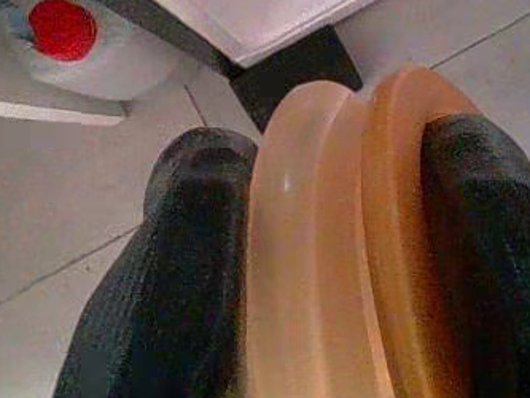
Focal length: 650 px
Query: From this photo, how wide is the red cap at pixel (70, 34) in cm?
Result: 4.7
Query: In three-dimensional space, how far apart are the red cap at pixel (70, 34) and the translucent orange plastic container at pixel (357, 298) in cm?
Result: 39.9
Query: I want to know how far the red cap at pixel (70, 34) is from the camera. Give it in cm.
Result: 43.0
